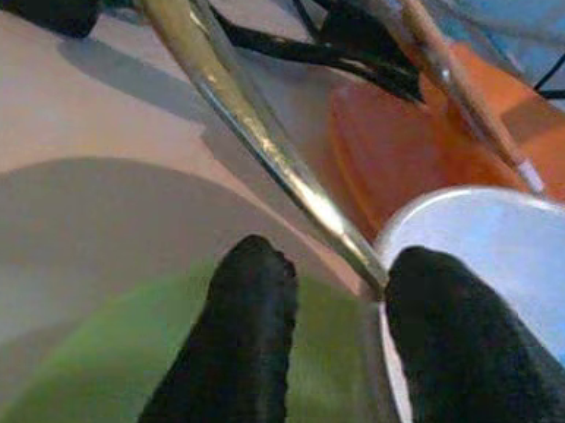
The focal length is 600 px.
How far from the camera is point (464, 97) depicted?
8.03 inches

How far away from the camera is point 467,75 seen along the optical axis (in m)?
0.20

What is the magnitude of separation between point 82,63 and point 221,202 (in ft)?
0.29

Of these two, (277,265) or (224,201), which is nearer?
(277,265)

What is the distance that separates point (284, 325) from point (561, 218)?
12.3 cm

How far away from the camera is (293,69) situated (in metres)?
0.35

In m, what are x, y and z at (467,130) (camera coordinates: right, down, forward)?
(0.070, -0.031, 0.226)

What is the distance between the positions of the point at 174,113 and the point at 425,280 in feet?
0.64

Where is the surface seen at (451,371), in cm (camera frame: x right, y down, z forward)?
(2.0, 1.9, 7.0)

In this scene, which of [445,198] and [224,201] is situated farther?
[224,201]

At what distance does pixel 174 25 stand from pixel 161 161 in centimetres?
14.5

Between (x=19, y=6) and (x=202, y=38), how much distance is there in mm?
196

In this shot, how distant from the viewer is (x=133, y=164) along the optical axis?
22.3 cm

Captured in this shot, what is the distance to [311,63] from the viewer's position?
350 mm

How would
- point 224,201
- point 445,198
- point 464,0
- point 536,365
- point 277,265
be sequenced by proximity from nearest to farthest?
point 536,365, point 277,265, point 445,198, point 224,201, point 464,0

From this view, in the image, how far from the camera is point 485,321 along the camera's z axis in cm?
7.4

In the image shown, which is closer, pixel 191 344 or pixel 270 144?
pixel 191 344

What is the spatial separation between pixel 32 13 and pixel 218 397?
0.24 meters

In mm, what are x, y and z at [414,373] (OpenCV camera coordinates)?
(17, 22, 77)

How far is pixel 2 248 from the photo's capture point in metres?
0.17

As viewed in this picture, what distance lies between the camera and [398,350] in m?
0.09

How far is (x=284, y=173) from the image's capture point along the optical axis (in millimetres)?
100

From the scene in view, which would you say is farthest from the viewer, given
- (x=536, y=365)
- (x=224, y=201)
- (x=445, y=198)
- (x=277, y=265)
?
(x=224, y=201)
